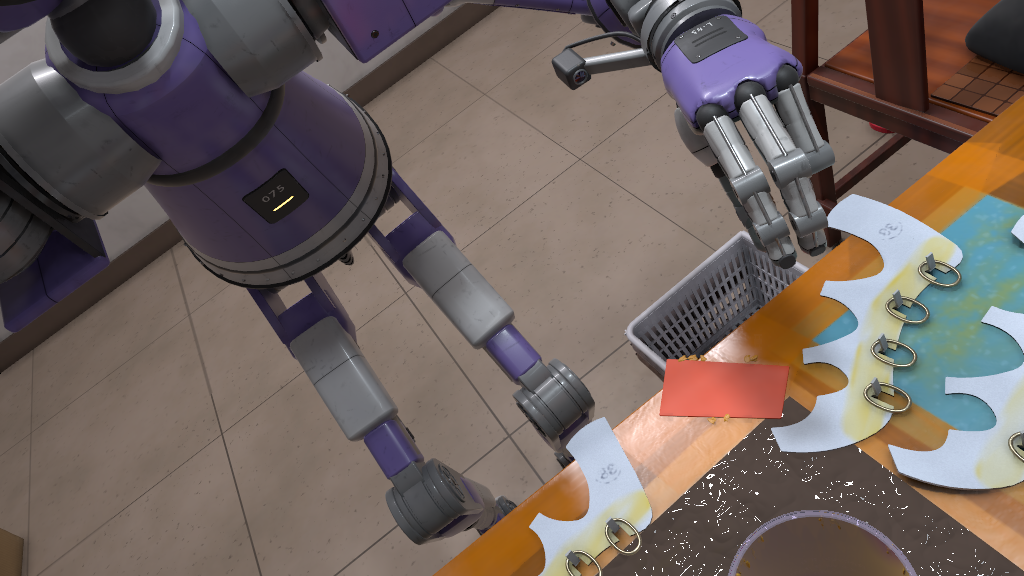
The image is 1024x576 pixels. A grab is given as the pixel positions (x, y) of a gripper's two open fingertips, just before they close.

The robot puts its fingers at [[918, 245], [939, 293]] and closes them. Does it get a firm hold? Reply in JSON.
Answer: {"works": true}

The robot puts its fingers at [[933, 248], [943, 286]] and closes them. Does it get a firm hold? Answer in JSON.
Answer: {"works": true}

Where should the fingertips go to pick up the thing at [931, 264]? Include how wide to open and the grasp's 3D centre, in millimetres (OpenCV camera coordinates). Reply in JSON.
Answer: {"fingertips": [[905, 289], [956, 247]], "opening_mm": 50, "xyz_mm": [301, -14, 530]}

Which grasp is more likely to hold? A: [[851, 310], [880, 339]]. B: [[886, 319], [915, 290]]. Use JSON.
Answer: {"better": "B", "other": "misses"}

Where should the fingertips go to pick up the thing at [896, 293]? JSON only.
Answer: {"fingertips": [[884, 320], [918, 290]]}

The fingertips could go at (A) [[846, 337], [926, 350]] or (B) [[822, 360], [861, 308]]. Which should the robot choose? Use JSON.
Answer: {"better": "A", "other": "misses"}

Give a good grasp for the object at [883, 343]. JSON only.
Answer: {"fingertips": [[868, 377], [903, 321]]}

